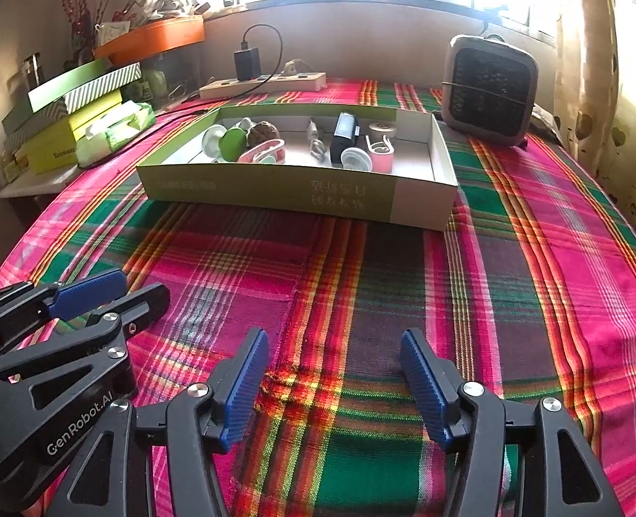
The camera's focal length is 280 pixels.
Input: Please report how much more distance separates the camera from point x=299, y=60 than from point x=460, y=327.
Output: 35.4 centimetres.
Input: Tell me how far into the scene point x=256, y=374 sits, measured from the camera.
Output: 9.8 centimetres.
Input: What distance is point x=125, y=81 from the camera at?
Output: 38.2 centimetres.
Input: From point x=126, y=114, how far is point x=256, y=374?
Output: 47.7 centimetres.
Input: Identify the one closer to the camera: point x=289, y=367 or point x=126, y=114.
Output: Point x=289, y=367.
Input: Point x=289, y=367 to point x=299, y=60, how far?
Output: 57.9 centimetres.
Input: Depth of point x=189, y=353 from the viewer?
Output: 12.3 centimetres.
